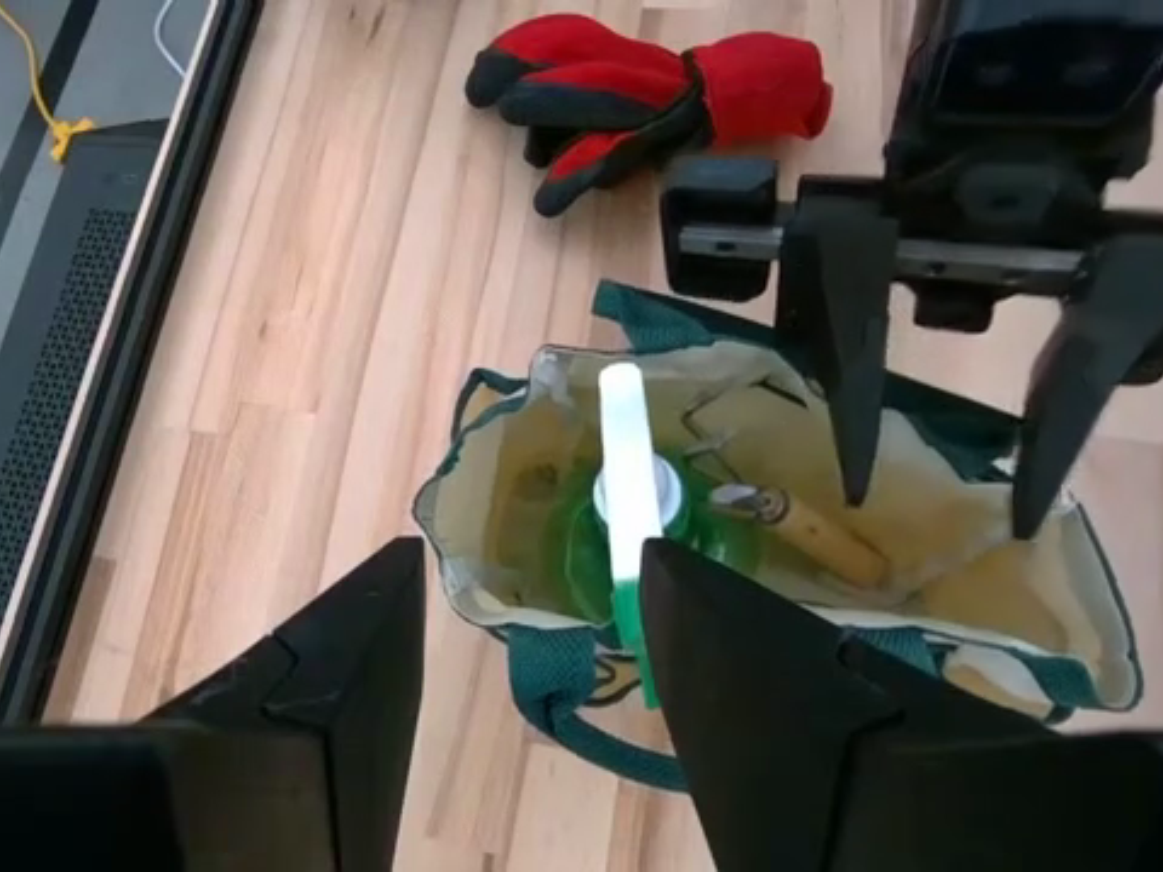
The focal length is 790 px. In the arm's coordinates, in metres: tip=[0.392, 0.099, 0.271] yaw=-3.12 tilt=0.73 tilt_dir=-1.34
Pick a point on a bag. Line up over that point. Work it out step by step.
Bag: at (997, 609)
Going straight down, the gripper lands at: (585, 661)
Error right in the picture ≈ 0.121 m
Error up in the picture ≈ 0.014 m
Picture right, in the arm's axes = (cos(yaw), sin(yaw)) = (cos(-3.12), sin(-3.12)) = (-1.000, -0.022)
Picture up, in the arm's axes = (-sin(yaw), cos(yaw)) = (0.022, -1.000)
Move = error right × picture right + error up × picture up = 0.121 × (-1.000, -0.022) + 0.014 × (0.022, -1.000) = (-0.121, -0.017) m
Goal = tip + move = (0.392, 0.099) + (-0.121, -0.017) = (0.271, 0.082) m
Length of the move = √((-0.121)² + (-0.017)²) = 0.122 m
Already lined up (within 0.02 m)? 0.122 ≥ 0.02, so no
